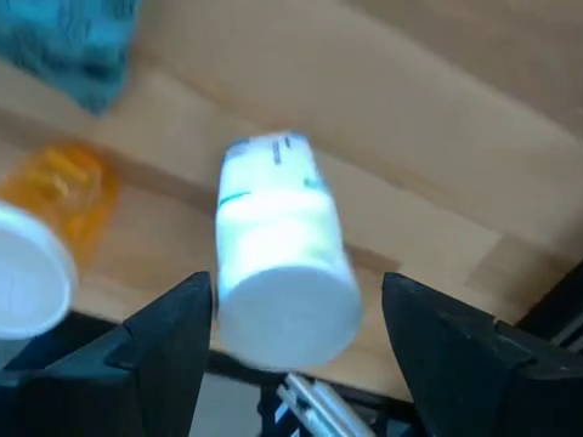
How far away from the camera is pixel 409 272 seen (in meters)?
0.211

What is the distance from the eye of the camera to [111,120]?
15.5 centimetres

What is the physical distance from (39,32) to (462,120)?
15.8 cm

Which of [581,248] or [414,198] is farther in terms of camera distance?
[581,248]

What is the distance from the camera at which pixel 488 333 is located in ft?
0.238

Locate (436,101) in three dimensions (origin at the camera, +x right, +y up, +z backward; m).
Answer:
(0.059, 0.048, -0.166)

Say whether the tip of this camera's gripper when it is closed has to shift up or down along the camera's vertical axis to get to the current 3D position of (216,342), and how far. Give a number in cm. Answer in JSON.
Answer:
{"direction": "down", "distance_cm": 5.2}

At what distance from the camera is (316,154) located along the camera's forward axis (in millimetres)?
172

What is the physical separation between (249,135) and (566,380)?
0.135 metres

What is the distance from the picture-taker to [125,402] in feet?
0.176

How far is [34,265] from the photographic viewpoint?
0.356 feet

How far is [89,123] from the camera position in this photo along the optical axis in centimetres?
15.4

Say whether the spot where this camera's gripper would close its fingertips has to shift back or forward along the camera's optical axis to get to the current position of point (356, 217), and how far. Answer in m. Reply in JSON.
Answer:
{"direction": "forward", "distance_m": 0.081}

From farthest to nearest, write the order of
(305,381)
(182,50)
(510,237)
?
(305,381), (510,237), (182,50)

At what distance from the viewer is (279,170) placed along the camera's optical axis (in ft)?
0.444

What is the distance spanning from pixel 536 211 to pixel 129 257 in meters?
0.200

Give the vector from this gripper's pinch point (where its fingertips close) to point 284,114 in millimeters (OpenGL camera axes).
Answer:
(-6, 61, -52)

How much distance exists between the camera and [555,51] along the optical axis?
0.529ft

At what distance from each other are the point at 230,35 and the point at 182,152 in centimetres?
5.0

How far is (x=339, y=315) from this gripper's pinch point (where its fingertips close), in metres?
0.012

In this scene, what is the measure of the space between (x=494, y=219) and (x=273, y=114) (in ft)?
0.396

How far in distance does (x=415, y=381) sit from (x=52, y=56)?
5.38 inches

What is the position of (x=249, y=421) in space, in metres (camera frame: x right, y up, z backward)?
(-0.028, -0.134, -0.259)

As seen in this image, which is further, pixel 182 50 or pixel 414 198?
pixel 414 198

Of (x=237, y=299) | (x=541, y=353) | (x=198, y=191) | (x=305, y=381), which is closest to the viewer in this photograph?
(x=541, y=353)

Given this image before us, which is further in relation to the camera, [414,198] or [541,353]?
[414,198]

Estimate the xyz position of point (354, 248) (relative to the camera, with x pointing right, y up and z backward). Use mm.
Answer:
(31, -15, -199)
